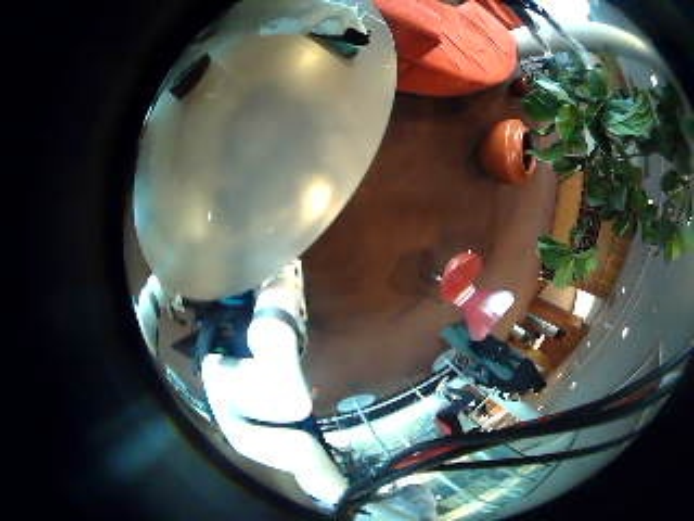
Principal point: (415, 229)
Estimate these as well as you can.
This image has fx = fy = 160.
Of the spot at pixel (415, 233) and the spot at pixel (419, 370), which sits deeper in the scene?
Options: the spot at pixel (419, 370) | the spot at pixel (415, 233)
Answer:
the spot at pixel (419, 370)
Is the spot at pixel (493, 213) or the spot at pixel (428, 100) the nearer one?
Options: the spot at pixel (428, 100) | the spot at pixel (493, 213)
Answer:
the spot at pixel (428, 100)
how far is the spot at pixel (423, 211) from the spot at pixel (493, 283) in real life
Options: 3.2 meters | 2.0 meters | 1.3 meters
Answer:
2.0 meters
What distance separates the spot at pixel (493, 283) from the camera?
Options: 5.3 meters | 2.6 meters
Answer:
2.6 meters
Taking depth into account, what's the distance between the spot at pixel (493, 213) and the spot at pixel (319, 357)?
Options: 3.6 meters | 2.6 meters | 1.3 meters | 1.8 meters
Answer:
2.6 meters
